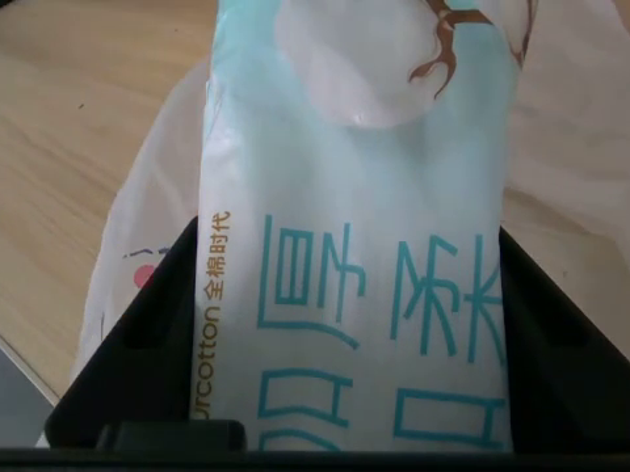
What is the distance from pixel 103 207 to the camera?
1.109ft

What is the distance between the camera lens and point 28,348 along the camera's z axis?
276 millimetres

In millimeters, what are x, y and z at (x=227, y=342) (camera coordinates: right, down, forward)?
(-16, 20, 81)

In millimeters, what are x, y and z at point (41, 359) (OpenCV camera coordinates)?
(-172, 78, 269)

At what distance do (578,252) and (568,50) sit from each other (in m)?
0.189

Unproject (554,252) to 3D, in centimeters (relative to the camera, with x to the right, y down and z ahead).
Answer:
(12.9, 0.9, 23.2)

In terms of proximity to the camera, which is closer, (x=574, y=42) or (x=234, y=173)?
(x=234, y=173)

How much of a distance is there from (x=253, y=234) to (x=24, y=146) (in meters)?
0.437

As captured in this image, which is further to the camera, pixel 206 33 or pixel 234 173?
pixel 206 33

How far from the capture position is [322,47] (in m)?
0.089

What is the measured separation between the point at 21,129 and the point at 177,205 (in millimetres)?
351

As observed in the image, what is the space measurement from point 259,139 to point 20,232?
33.9 centimetres

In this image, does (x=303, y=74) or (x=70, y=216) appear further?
(x=70, y=216)

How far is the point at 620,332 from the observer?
0.674 feet

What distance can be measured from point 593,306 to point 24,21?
0.764 m

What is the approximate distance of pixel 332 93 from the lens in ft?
0.289

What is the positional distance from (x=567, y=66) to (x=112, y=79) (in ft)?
1.418

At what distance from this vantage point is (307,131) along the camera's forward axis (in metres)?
0.087

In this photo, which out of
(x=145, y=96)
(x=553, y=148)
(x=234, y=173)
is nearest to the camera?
(x=234, y=173)

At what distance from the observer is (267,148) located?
0.282ft

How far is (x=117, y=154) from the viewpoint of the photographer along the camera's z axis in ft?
1.237

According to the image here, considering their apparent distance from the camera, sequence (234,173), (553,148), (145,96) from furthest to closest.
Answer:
1. (145,96)
2. (553,148)
3. (234,173)

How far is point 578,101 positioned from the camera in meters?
0.299
